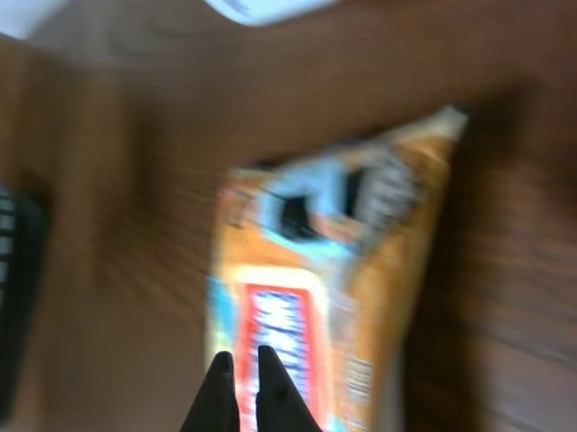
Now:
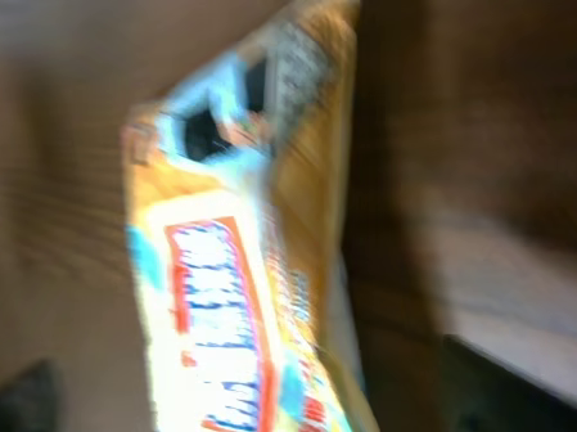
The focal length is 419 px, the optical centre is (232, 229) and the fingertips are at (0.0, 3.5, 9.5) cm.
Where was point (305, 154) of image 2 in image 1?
[385, 261]
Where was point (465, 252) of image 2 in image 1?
[517, 370]
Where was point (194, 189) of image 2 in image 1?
[279, 261]
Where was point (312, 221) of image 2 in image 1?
[382, 318]
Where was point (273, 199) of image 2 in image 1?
[349, 290]
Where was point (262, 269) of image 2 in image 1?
[328, 345]
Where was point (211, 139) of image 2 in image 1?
[301, 224]
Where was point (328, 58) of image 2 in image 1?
[417, 185]
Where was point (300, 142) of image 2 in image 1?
[383, 249]
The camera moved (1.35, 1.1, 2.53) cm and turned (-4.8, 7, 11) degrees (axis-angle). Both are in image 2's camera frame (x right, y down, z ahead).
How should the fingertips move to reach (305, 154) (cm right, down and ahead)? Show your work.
Same point in image 1: (385, 261)
Lens distortion: small
Without the rotation = (385, 261) rotated by (4.8, -7, -11) degrees = (329, 202)
Parallax in y = 202 - 154 = 48 px
Pixels from centre = 202 - 229 = -27 px
Depth = (focal length * move down - pixels from centre * move ahead) / parallax = (419 * 1.1 - (-27) * 2.53) / 48 = (460.9 - (-68.31)) / 48 = 529.21 / 48 = 11.0 cm
Right of the camera = (x - centre x) * depth / focal length = (305 - 232) * 11.0 / 419 = 1.9 cm
Down from the camera = (y - centre y) * depth / focal length = (154 - 229) * 11.0 / 419 = -2.0 cm
Offset = (right, down, depth) - fingertips = (1.9, -2.0, 11.0) - (0.0, 3.5, 9.5) = (1.9, -5.5, 1.5) cm
Between the fingers? no
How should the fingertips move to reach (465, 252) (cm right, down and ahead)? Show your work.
Same point in image 1: (517, 370)
Lens distortion: small
Without the rotation = (517, 370) rotated by (4.8, -7, -11) degrees = (459, 277)
Parallax in y = 277 - 252 = 25 px
Pixels from centre = 277 - 229 = 48 px
Depth = (focal length * move down - pixels from centre * move ahead) / parallax = (419 * 1.1 - 48 * 2.53) / 25 = (460.9 - 121.44) / 25 = 339.46 / 25 = 13.6 cm
Right of the camera = (x - centre x) * depth / focal length = (465 - 232) * 13.6 / 419 = 7.6 cm
Down from the camera = (y - centre y) * depth / focal length = (252 - 229) * 13.6 / 419 = 0.7 cm
Offset = (right, down, depth) - fingertips = (7.6, 0.7, 13.6) - (0.0, 3.5, 9.5) = (7.6, -2.8, 4.1) cm
Between the fingers? no
